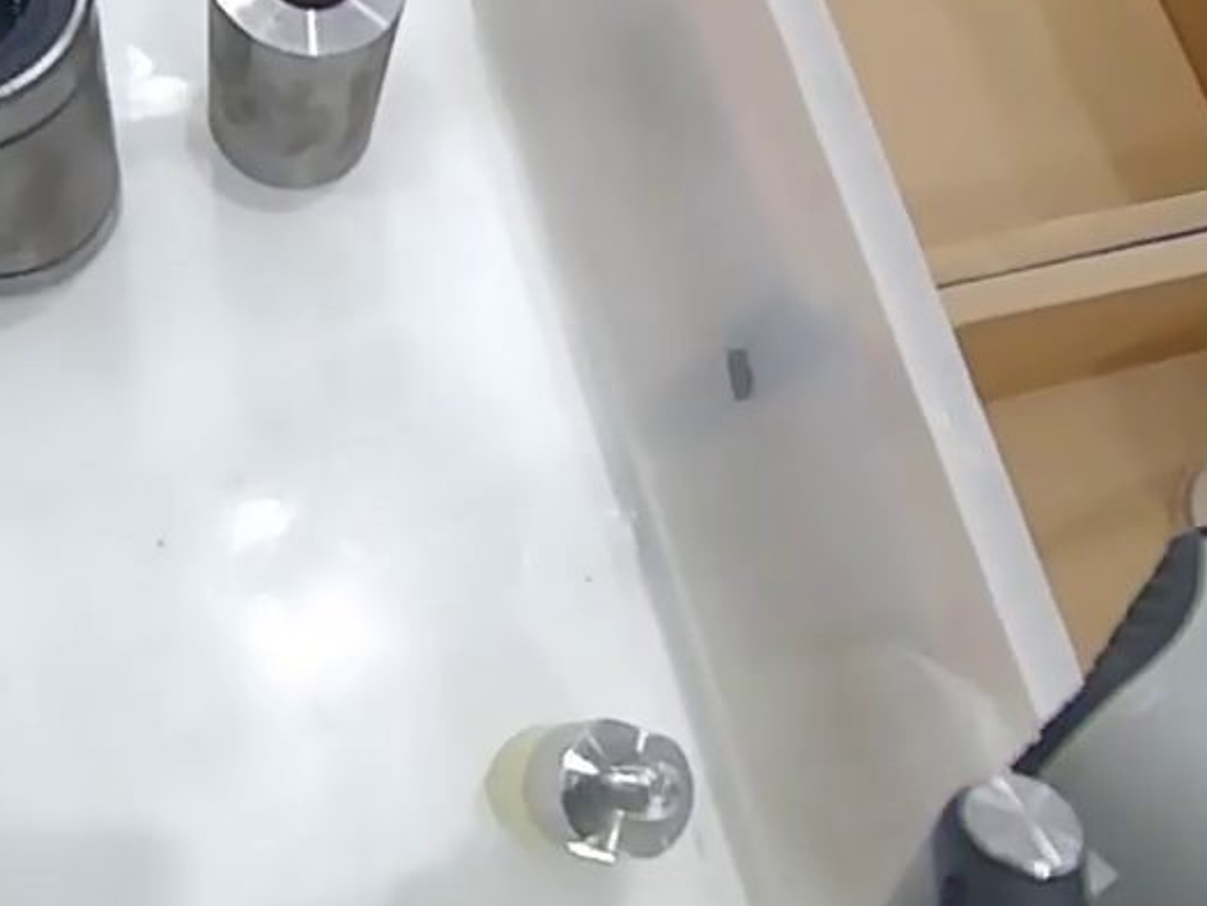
> width of the small silver slotted fitting?
2.5 centimeters.
> Find the distance between the small silver slotted fitting at column 594, row 794 and the steel cylinder at column 300, row 31.
15.0 centimeters.
> depth of the steel cylinder
20.6 centimeters.
> In this picture, how far from the camera is the small silver slotted fitting?
19.2 centimeters.
